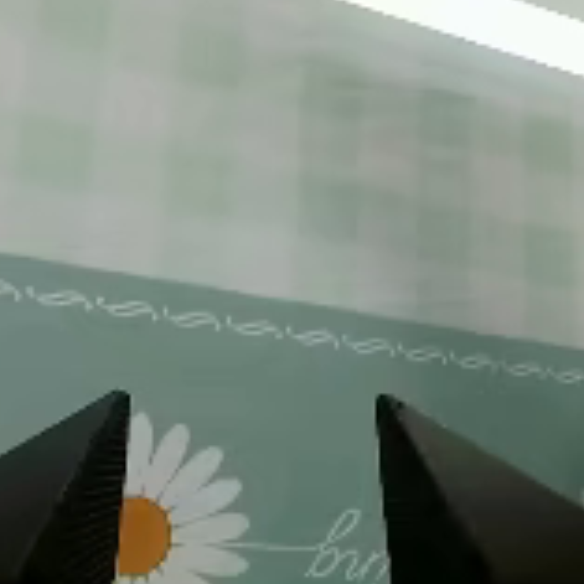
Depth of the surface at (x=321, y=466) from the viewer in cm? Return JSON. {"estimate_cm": 47.5}
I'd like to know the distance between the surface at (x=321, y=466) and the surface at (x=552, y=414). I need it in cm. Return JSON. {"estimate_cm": 15.6}
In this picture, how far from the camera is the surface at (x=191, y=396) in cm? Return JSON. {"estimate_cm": 45.6}
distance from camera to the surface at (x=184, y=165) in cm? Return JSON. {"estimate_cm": 48.6}
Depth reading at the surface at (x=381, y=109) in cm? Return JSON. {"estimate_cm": 54.8}
